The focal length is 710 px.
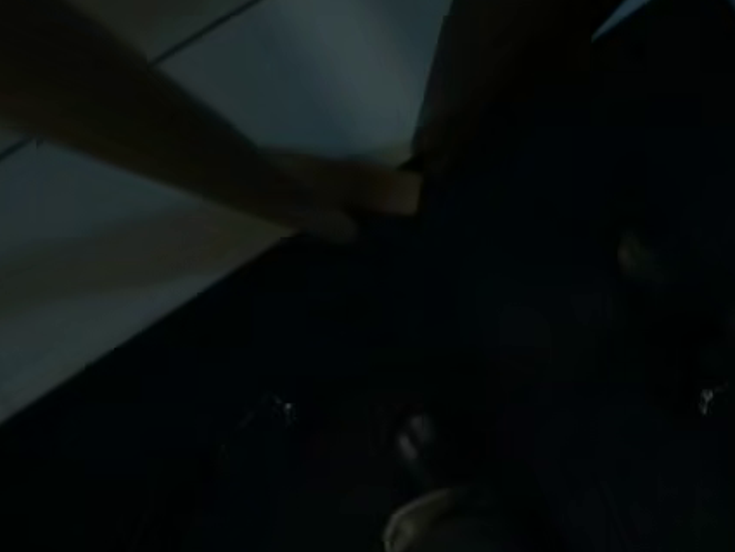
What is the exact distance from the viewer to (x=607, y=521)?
0.622m

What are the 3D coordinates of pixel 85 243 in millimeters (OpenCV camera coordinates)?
(-244, -28, 631)

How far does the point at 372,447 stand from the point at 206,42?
1.259ft

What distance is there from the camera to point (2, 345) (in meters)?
0.635

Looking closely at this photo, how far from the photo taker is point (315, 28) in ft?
2.047

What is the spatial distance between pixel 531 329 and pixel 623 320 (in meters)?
0.086

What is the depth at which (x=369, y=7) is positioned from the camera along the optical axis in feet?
2.042

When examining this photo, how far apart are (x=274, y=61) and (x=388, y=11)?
109 millimetres

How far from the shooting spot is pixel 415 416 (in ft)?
2.034

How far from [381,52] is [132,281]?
296 millimetres

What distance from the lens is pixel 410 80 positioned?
0.619 metres

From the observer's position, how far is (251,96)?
624 mm

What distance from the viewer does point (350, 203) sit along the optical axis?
24.14 inches

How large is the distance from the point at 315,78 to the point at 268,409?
1.761 ft

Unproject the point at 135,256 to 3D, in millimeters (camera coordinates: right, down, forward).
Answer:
(-200, -16, 628)

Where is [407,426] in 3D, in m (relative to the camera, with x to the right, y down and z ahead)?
(0.037, 0.135, 0.618)

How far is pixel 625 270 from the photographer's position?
2.019 feet

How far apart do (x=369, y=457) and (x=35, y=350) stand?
309mm
